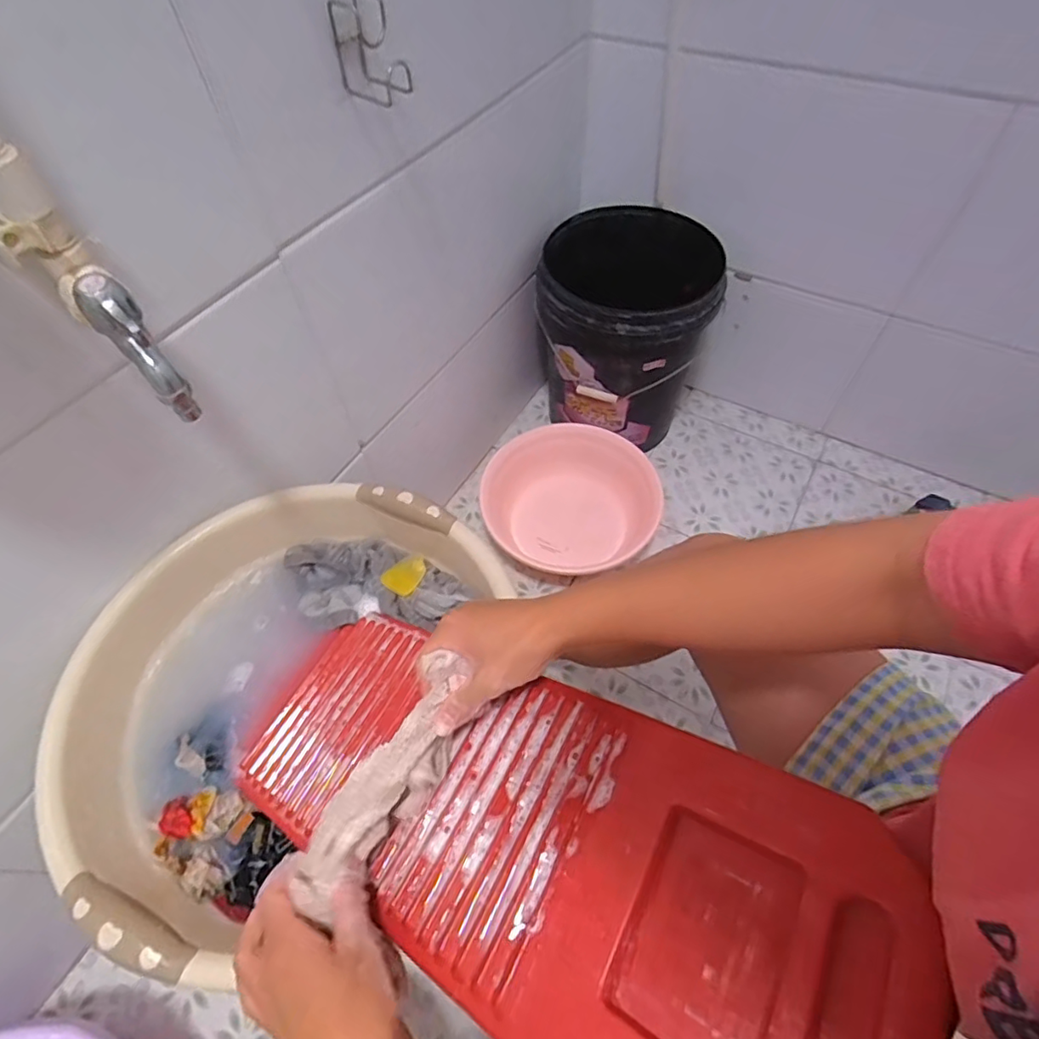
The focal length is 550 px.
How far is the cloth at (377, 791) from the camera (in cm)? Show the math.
Opposite edges: (466, 666), (303, 917)
True span ≈ 20.9 cm
Apparent span = √((466 − 303)² + (917 − 666)²) = 299 px
Depth = focal length × true span / apparent span = 550 × 20.9 / 299 = 38.4 cm
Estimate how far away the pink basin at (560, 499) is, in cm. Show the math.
Opposite edges: (478, 499), (664, 499)
True span ≈ 35.9 cm
Apparent span = 664 − 478 = 186 px
Depth = focal length × true span / apparent span = 550 × 35.9 / 186 = 106.2 cm
